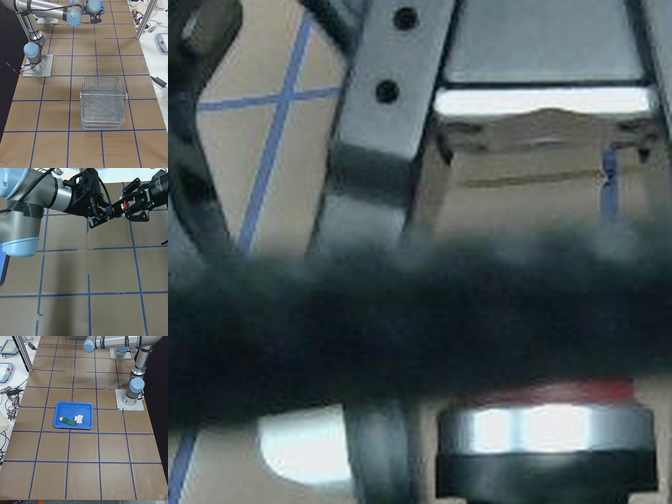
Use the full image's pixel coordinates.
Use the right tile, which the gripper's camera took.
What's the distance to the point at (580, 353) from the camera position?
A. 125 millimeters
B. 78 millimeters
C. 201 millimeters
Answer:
A.
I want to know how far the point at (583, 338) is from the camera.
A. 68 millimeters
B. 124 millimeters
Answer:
B.
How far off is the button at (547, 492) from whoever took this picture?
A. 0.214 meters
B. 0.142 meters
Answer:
B.
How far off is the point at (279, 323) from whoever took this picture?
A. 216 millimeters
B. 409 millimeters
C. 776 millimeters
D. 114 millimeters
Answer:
D.
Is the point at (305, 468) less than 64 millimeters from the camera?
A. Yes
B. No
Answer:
B.
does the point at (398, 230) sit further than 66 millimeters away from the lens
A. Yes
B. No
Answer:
A.
